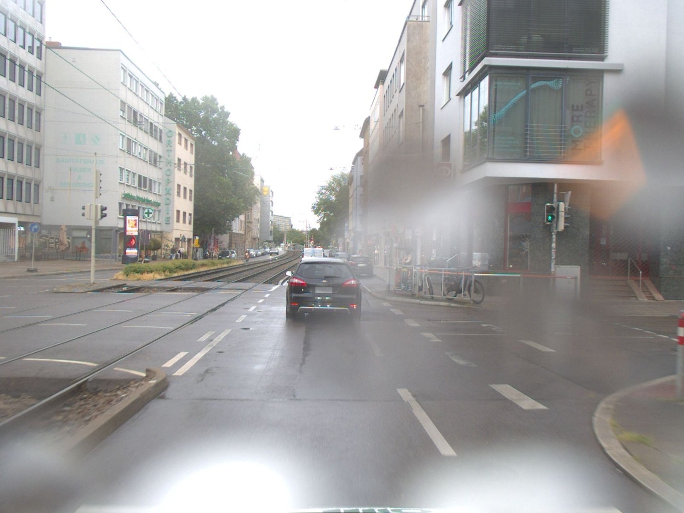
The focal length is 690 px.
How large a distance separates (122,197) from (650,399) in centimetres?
6746

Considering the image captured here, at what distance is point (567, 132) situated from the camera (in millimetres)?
22532

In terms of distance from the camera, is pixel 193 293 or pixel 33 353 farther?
pixel 193 293

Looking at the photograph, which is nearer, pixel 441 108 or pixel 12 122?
pixel 441 108

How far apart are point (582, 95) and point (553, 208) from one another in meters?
3.65

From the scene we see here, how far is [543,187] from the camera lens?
76.2 ft

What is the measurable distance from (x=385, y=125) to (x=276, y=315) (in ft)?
173

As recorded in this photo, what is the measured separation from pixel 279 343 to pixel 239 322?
152 inches

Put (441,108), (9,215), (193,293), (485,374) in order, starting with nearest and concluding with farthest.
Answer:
(485,374) → (193,293) → (441,108) → (9,215)

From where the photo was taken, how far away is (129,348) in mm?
11312

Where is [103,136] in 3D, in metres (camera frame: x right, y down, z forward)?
(-23.44, -11.24, 67.82)

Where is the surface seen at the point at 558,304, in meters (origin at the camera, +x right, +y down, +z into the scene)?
(6.80, 1.43, 21.70)

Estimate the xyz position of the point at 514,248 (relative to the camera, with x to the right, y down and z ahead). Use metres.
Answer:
(6.98, -0.30, 27.92)

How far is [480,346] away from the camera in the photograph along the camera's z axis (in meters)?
12.5

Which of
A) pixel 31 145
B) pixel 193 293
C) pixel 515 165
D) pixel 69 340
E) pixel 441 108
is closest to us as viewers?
pixel 69 340

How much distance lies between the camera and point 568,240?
2313 centimetres

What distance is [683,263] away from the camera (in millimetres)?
23320

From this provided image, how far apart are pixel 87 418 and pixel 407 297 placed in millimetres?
17827

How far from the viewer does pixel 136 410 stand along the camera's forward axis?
21.6ft

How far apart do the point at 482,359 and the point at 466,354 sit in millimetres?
348

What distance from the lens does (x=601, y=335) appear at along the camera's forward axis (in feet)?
47.3

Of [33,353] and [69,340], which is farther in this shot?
[69,340]

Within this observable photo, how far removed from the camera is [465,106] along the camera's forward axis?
1025 inches
